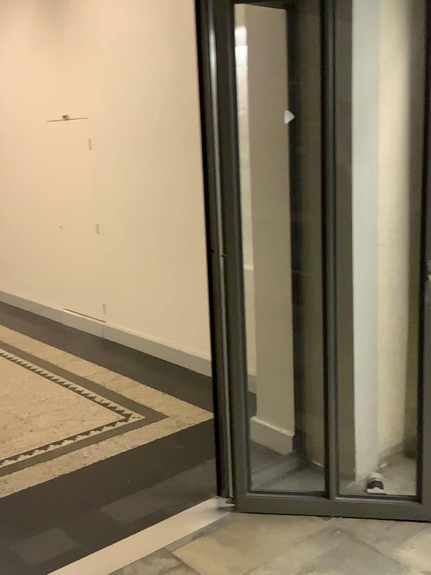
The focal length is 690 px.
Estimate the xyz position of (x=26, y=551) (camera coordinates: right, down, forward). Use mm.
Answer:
(-732, 1020, 2747)

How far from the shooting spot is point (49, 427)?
396 centimetres

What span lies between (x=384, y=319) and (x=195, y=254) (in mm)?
1997

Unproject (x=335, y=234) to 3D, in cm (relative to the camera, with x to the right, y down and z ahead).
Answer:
(48, -21, 276)

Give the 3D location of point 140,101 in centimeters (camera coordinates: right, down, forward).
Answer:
(-51, -127, 476)

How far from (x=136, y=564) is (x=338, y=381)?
1.08 metres

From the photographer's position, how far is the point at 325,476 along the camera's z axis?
9.59 feet

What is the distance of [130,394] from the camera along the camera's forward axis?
4.40 m

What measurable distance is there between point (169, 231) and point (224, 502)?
2.28m

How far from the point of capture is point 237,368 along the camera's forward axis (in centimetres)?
310

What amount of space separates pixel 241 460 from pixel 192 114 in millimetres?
2419

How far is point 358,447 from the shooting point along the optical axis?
3121 millimetres

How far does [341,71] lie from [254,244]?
0.96m

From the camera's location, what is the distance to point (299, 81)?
8.66ft

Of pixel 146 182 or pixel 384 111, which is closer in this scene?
pixel 384 111

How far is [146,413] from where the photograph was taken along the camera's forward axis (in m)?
4.10

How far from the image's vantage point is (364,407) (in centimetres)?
309

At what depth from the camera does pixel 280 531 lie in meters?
2.79

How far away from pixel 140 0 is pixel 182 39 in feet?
1.44
